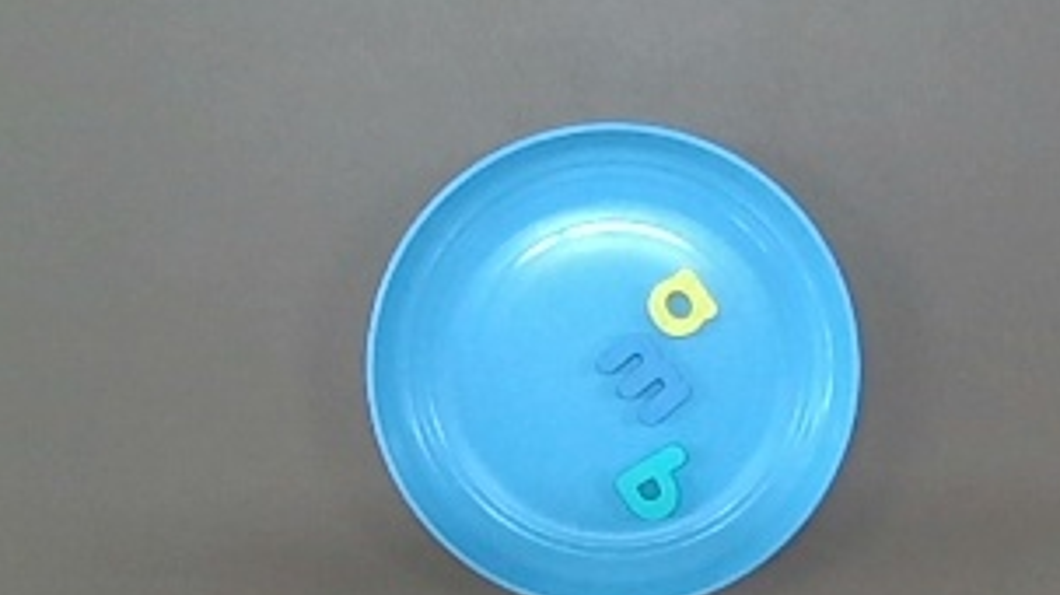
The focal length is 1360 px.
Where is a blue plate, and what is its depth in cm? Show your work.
Pixel: (456, 470)
Endpoints: (365, 369), (862, 369)
Apparent span = 862 - 365 = 497 px
Real span ≈ 19.9 cm
Depth = focal length * real span / apparent span = 1360 * 19.9 / 497 = 54.5 cm
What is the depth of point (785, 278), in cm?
55.1
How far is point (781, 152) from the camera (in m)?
0.559
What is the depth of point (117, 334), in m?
0.567
